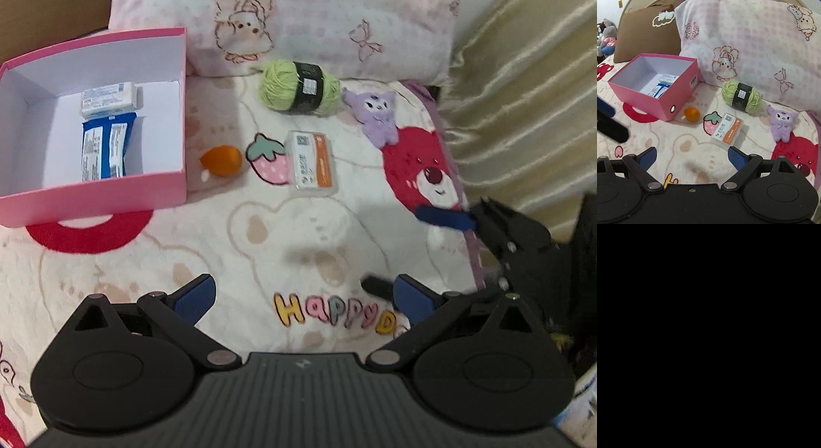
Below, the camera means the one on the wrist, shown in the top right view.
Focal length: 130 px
depth to the pink patterned pillow located at x=762, y=43 (cm):
31.2
width of the orange fruit located at x=692, y=114 (cm):
4.8
distance the pink patterned pillow located at x=762, y=43 to the orange fruit located at x=692, y=114 (cm):
32.3
